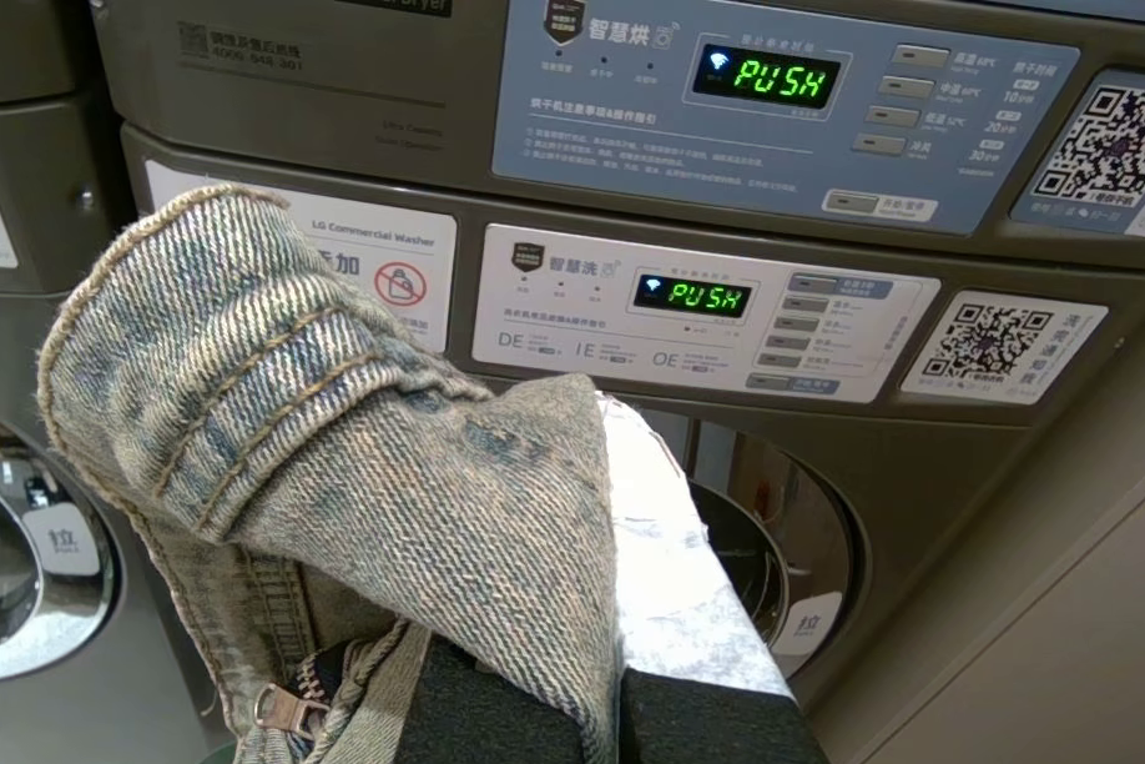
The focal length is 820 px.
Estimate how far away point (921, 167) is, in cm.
44.5
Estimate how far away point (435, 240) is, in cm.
49.2
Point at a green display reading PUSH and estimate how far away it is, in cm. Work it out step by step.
Pixel: (740, 73)
Edges: (699, 67), (833, 86)
Apparent span = √((833 - 699)² + (86 - 67)²) = 135 px
True span ≈ 7.0 cm
Distance = focal length · true span / apparent span = 820 · 7.0 / 135 = 42.5 cm
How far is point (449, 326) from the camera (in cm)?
53.6
